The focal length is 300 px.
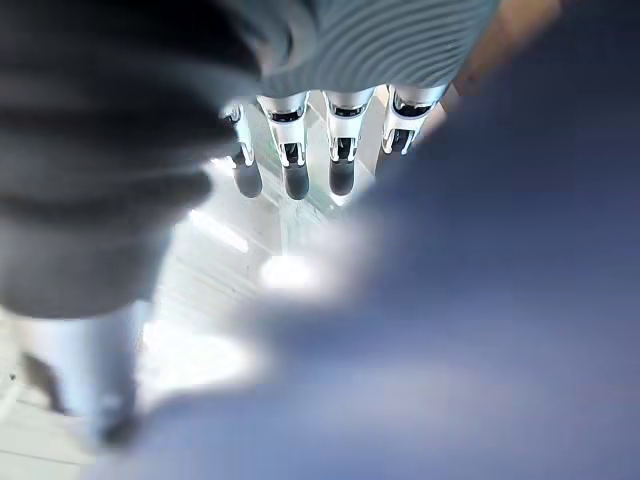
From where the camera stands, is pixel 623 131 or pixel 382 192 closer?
pixel 623 131

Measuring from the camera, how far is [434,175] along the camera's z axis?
63 mm

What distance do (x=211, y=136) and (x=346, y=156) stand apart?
113mm

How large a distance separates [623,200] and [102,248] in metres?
0.089

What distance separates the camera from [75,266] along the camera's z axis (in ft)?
0.217

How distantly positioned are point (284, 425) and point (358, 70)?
0.241 ft

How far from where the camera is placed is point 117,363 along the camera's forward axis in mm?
86

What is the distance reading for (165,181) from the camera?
0.200ft

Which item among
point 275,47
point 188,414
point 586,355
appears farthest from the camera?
point 188,414

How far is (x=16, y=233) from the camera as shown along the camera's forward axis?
0.060 meters

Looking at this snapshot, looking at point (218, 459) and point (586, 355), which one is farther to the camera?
point (218, 459)

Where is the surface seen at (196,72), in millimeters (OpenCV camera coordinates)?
(-20, -32, 54)

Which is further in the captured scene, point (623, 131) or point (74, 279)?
point (74, 279)

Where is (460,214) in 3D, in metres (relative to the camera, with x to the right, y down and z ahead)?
(0.027, -0.007, 0.055)

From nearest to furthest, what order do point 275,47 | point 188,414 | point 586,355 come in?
point 586,355 → point 275,47 → point 188,414

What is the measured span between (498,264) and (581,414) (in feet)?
0.101

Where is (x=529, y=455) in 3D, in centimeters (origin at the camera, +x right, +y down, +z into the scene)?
(3.9, 3.6, 5.4)

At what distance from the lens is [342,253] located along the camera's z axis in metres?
0.065

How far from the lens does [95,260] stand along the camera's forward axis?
64 millimetres

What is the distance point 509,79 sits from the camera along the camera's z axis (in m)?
0.058

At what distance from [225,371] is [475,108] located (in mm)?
83

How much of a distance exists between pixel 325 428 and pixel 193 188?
0.187ft

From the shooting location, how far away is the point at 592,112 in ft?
0.160
